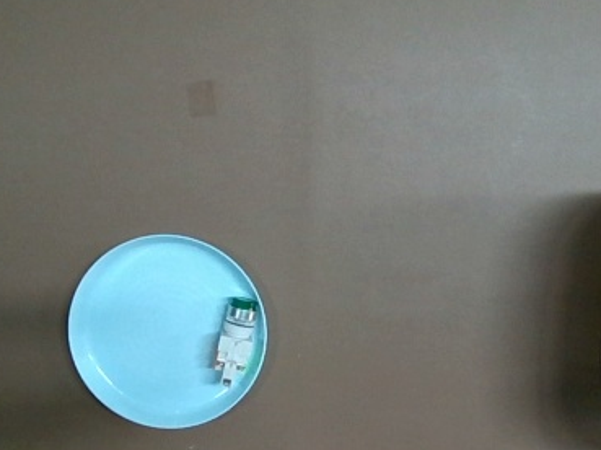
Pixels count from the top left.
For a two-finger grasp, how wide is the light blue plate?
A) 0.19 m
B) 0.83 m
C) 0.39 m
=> A
